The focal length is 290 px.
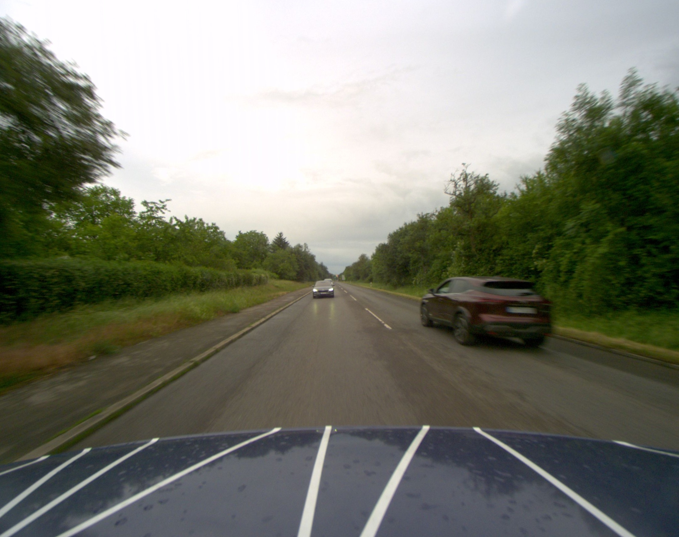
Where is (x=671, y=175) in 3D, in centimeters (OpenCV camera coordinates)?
(1036, -287, 959)

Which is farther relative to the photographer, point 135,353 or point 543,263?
point 543,263

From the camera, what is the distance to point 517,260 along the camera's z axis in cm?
1735

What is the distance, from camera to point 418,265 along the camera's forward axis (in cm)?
3516

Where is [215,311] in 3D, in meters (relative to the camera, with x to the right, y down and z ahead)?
(-5.32, 1.84, 12.06)

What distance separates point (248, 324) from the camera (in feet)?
34.4

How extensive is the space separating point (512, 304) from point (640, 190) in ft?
29.1

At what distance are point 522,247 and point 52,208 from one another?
17200 mm

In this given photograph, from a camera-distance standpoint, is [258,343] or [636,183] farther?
[636,183]

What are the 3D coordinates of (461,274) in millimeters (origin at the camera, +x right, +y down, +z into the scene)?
(8602, 444, 20901)

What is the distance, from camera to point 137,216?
2230 centimetres

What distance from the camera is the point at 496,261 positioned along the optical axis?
18795mm

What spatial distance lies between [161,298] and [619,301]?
1819 cm

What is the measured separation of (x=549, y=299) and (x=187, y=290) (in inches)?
653

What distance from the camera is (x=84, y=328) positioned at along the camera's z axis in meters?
7.13

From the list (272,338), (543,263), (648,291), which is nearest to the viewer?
(272,338)

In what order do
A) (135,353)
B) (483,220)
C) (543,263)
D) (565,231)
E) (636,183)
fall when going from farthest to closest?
(483,220)
(543,263)
(565,231)
(636,183)
(135,353)

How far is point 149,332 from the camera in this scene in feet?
24.4

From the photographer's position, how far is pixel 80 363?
203 inches

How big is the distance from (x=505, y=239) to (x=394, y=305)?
7.54 m

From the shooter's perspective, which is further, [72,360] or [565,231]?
[565,231]

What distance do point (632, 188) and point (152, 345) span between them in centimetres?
1549

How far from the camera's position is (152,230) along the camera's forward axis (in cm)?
1868
